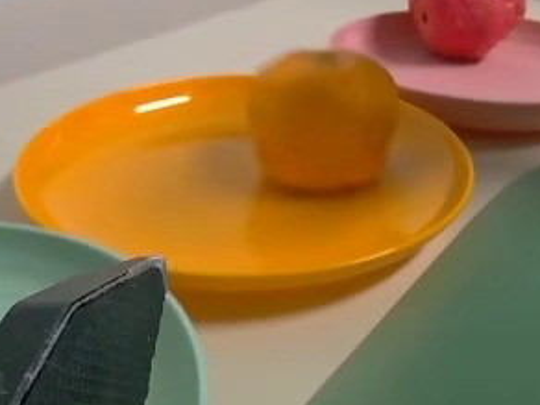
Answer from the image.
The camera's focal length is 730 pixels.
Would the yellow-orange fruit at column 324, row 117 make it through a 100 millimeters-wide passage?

Yes

